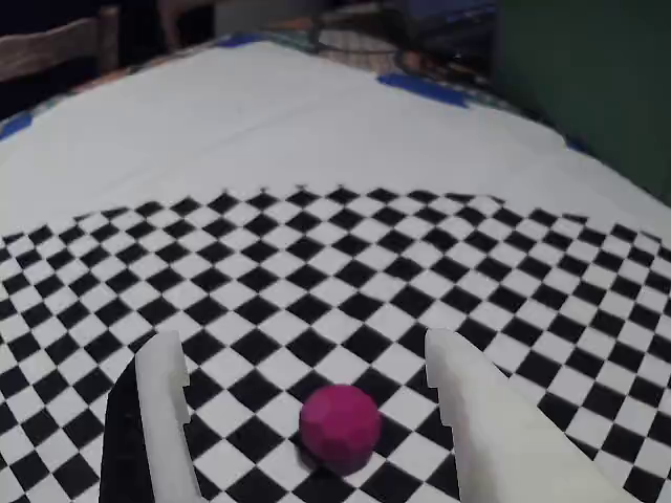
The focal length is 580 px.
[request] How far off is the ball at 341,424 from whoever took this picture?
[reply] roughly 21.4 centimetres
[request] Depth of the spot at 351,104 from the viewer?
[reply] roughly 54.8 centimetres
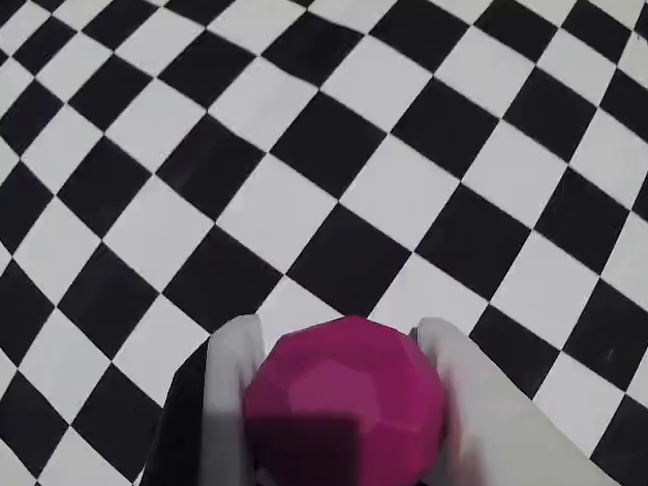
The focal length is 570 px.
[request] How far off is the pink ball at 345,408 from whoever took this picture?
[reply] roughly 8.0 centimetres
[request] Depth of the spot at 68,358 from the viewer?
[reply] roughly 11.7 centimetres
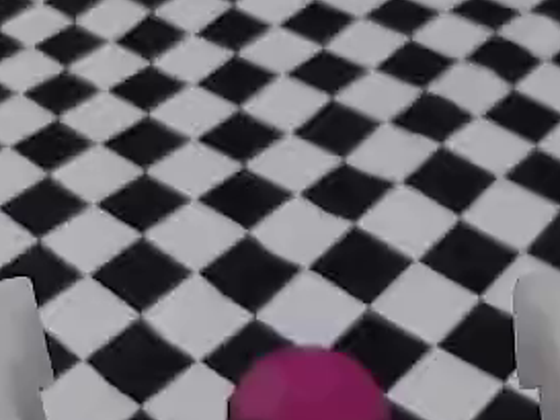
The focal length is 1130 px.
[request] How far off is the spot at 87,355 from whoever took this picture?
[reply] roughly 26.5 centimetres
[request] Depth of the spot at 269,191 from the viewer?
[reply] roughly 31.0 centimetres
